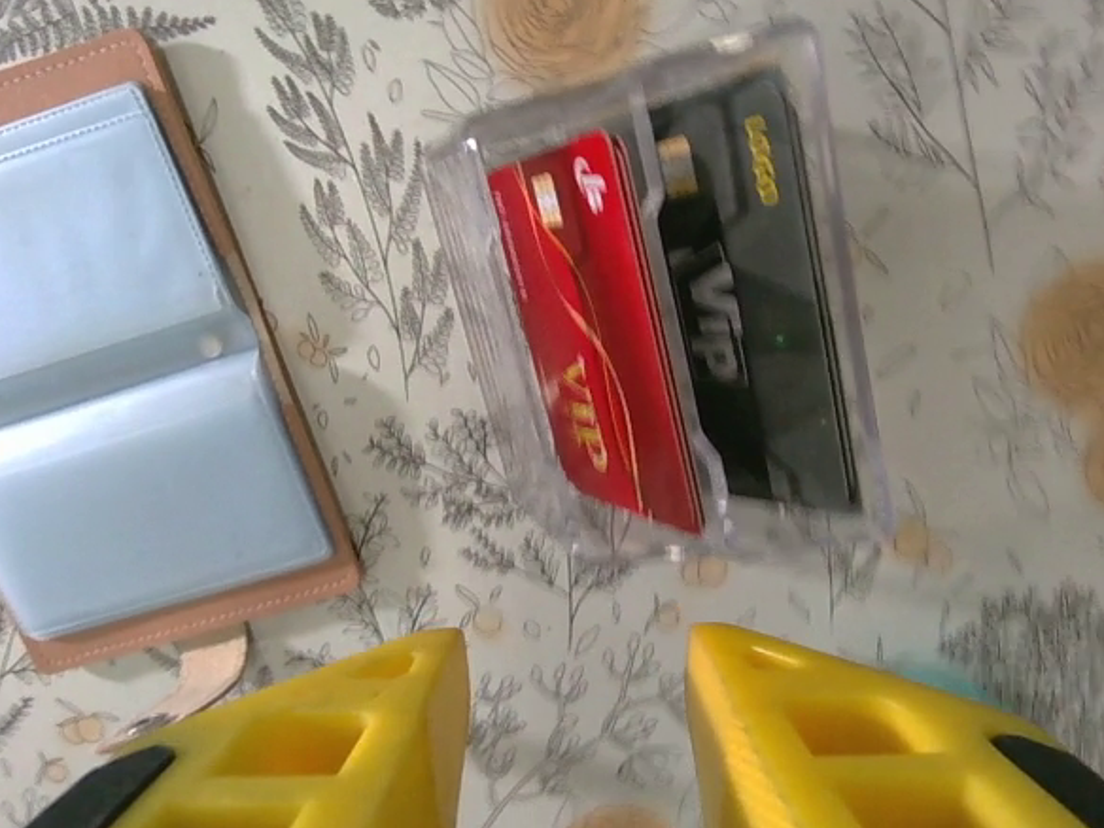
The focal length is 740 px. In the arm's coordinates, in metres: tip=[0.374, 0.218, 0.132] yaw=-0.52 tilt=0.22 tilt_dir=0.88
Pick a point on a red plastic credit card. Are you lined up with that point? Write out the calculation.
Red plastic credit card: at (592, 362)
Where the gripper would land: (558, 439)
Error right in the picture ≈ 0.007 m
Error up in the picture ≈ 0.021 m
Picture right, in the arm's axes = (cos(yaw), sin(yaw)) = (cos(-0.52), sin(-0.52)) = (0.868, -0.497)
Picture up, in the arm's axes = (-sin(yaw), cos(yaw)) = (0.497, 0.868)
Move = error right × picture right + error up × picture up = 0.007 × (0.868, -0.497) + 0.021 × (0.497, 0.868) = (0.017, 0.015) m
New position = tip + move = (0.374, 0.218) + (0.017, 0.015) = (0.391, 0.233) m
Distance to move = √(0.017² + 0.015²) = 0.023 m
Lined up (within 0.02 m)? 0.023 ≥ 0.02, so no
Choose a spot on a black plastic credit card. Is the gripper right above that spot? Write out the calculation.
Black plastic credit card: at (762, 333)
Where the gripper would land: (558, 439)
Error right in the picture ≈ 0.042 m
Error up in the picture ≈ 0.030 m
Picture right, in the arm's axes = (cos(yaw), sin(yaw)) = (cos(-0.52), sin(-0.52)) = (0.868, -0.497)
Picture up, in the arm's axes = (-sin(yaw), cos(yaw)) = (0.497, 0.868)
Move = error right × picture right + error up × picture up = 0.042 × (0.868, -0.497) + 0.030 × (0.497, 0.868) = (0.051, 0.005) m
New position = tip + move = (0.374, 0.218) + (0.051, 0.005) = (0.425, 0.223) m
Distance to move = √(0.051² + 0.005²) = 0.051 m
Lined up (within 0.02 m)? 0.051 ≥ 0.02, so no
